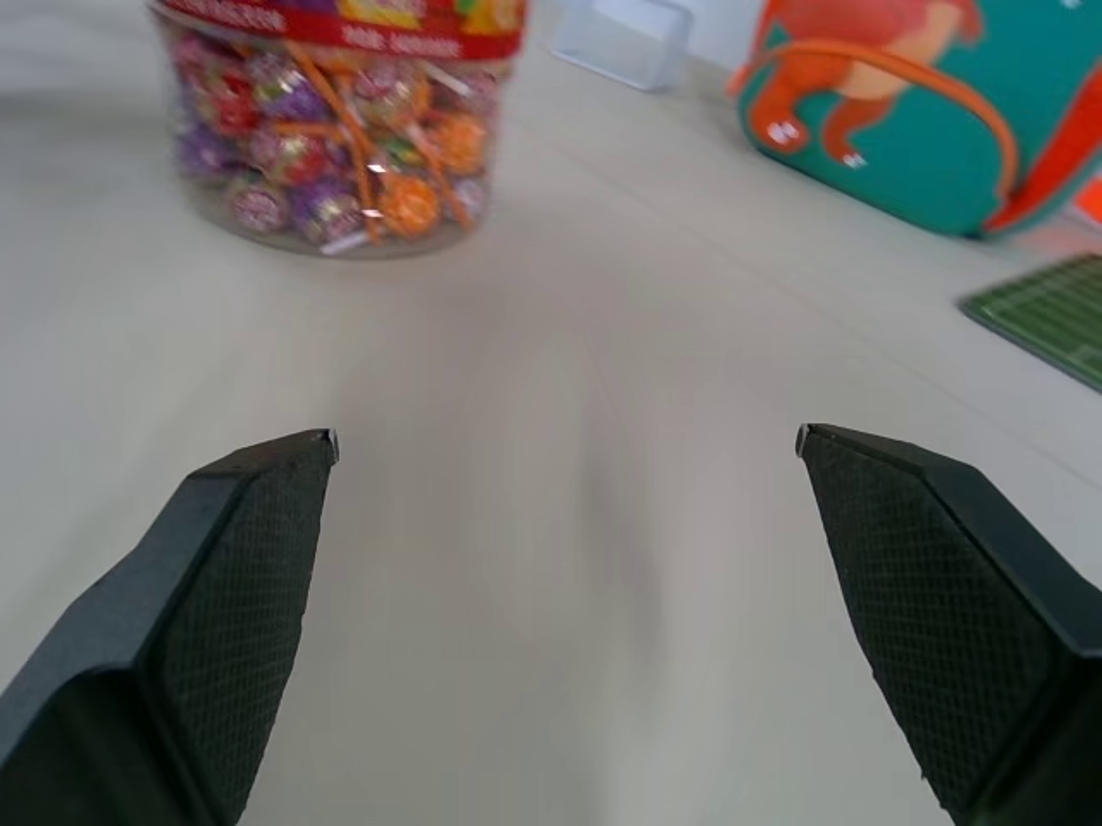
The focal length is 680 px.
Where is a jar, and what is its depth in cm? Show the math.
Position in the image: (334, 121)
Endpoints: (171, 129), (496, 129)
Apparent size = 496 - 171 = 325 px
Actual size ≈ 11.9 cm
Depth = focal length · actual size / apparent size = 680 · 11.9 / 325 = 24.9 cm
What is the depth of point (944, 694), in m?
0.068
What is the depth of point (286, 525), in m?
0.082
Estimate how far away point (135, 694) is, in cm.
5.6
